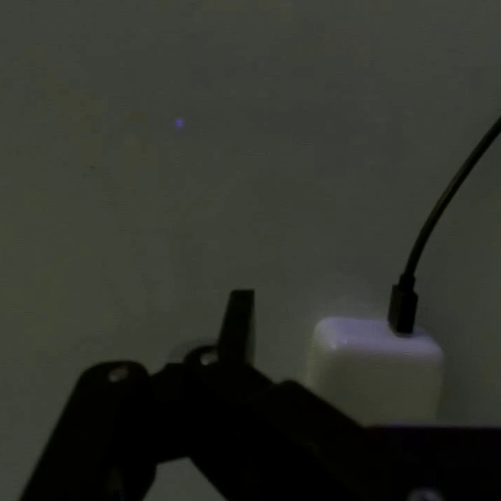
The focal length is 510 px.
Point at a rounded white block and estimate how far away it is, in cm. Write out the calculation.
Position in the image: (376, 369)
Endpoints: (306, 358), (441, 385)
Size in the image = √((441 − 306)² + (385 − 358)²) = 138 px
Actual size ≈ 4.8 cm
Depth = focal length × actual size ÷ size in the image = 510 × 4.8 ÷ 138 = 17.7 cm
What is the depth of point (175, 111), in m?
0.17
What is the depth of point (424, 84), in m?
0.18
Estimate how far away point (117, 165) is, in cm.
17.5
